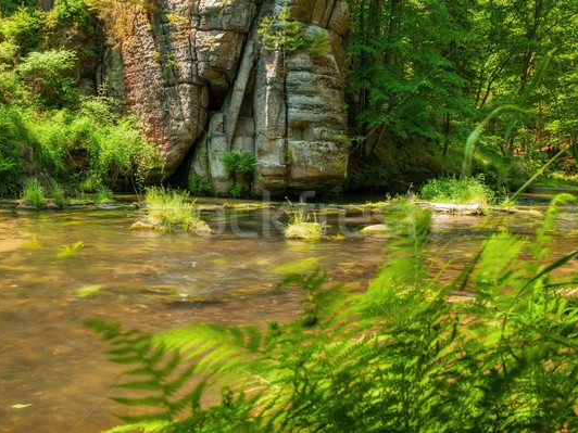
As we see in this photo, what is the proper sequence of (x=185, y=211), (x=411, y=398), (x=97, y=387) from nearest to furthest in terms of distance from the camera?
(x=411, y=398) → (x=97, y=387) → (x=185, y=211)

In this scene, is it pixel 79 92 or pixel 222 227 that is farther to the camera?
pixel 79 92

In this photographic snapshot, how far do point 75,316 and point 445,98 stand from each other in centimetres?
1604

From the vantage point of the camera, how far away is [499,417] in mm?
1039

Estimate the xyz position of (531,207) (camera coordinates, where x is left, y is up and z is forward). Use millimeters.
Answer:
(-6659, 239, 13272)

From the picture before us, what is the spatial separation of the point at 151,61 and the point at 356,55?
782 cm

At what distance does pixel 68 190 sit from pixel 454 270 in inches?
489

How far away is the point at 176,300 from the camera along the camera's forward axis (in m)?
4.65

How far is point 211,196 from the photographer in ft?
53.7

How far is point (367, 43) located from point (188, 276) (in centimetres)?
1481

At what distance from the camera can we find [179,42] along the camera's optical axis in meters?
16.3

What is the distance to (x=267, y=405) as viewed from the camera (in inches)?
40.1

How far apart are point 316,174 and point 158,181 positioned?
226 inches

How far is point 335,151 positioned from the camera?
15589 mm

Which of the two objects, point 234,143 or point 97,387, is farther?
point 234,143

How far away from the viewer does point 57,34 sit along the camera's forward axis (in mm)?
17996

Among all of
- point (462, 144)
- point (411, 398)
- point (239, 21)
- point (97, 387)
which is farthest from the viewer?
point (462, 144)

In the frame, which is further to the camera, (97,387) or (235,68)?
(235,68)

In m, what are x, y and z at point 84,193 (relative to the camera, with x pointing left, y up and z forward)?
(5.85, 0.65, 13.81)

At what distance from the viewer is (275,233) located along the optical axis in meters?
8.91

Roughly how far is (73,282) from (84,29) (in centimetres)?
1599

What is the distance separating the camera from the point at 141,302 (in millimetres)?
4497

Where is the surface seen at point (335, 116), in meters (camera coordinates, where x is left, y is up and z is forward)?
(-1.51, 3.27, 15.82)
